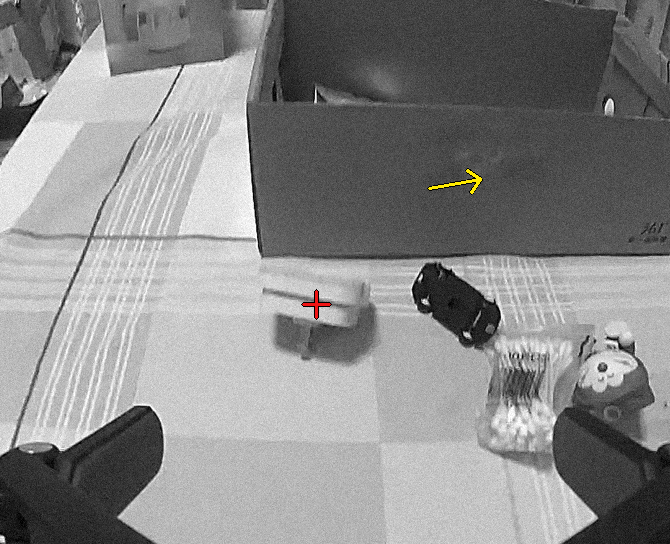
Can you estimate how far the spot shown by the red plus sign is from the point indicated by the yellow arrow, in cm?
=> Approx. 13.8cm
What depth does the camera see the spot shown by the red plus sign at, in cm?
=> Approx. 34.9cm
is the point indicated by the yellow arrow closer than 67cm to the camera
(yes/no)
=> Yes
